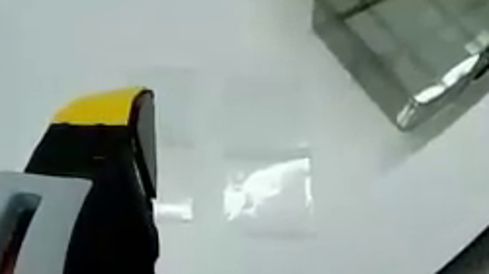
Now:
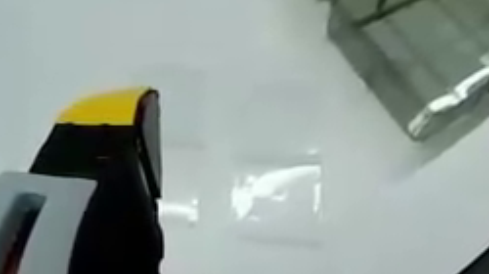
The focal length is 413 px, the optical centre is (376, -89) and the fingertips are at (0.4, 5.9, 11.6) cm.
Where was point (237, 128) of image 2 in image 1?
[227, 125]
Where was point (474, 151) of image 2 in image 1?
[460, 140]
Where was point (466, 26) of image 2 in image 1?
[449, 13]
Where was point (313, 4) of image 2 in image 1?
out of view
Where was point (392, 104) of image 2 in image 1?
[377, 94]
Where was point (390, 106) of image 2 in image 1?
[375, 97]
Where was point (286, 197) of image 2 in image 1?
[278, 192]
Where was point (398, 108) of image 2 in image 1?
[383, 99]
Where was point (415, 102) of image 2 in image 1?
[400, 92]
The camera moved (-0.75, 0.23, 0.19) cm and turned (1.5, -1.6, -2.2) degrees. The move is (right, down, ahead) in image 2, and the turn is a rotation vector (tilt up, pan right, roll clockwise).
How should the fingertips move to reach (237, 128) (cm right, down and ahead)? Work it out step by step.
In image 1: (227, 125)
Lens distortion: too large to triangulate
Depth ≈ 21.9 cm
Right of the camera ≈ -8.5 cm
Down from the camera ≈ 13.4 cm
Offset = (right, down, depth) - fingertips = (-8.5, 13.4, 21.9) - (0.4, 5.9, 11.6) = (-8.9, 7.5, 10.3) cm
If I closed now, would that point be between the fingertips? no
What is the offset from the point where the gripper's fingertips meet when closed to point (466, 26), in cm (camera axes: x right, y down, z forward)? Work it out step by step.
In image 1: (449, 13)
Lens distortion: small
With the camera's turn undone = (449, 13) rotated by (-1.5, 1.6, 2.2) degrees = (457, 28)
Parallax in x = 457 - 466 = -9 px, too small to triangulate
Depth ≈ 32.8 cm
Right of the camera ≈ 7.5 cm
Down from the camera ≈ 9.6 cm
Offset = (right, down, depth) - fingertips = (7.5, 9.6, 32.8) - (0.4, 5.9, 11.6) = (7.1, 3.7, 21.2) cm
If I closed now, would that point be between the fingertips? no
